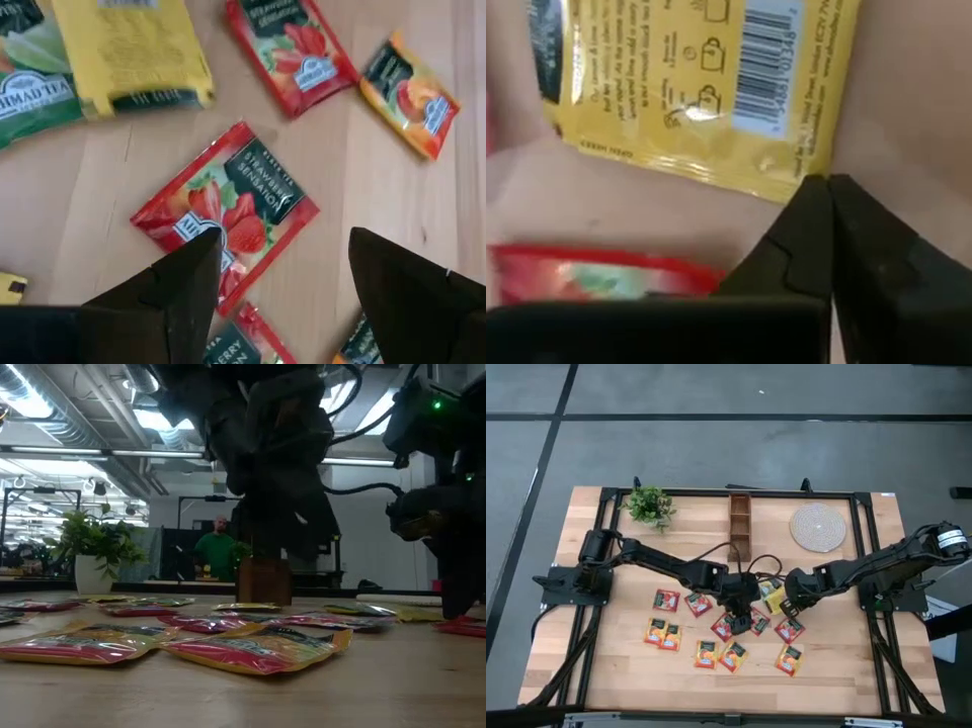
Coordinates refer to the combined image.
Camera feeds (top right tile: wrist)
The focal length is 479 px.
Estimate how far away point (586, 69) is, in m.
0.110
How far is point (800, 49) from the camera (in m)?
0.098
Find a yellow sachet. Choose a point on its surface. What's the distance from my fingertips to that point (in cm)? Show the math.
Where the fingertips would meet: pixel (834, 202), depth ≈ 10.9 cm
Yellow sachet: pixel (710, 50), depth ≈ 10.1 cm
Forward = object depth − fingertip depth = 10.1 − 10.9 = -0.8 cm
Right of the fingertips ≈ -2.7 cm
Down from the fingertips ≈ -3.3 cm
Distance = √(forward² + right² + down²) = √((-0.8)² + (-2.7)² + (-3.3)²) = 4.3 cm
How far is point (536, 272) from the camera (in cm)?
13.3
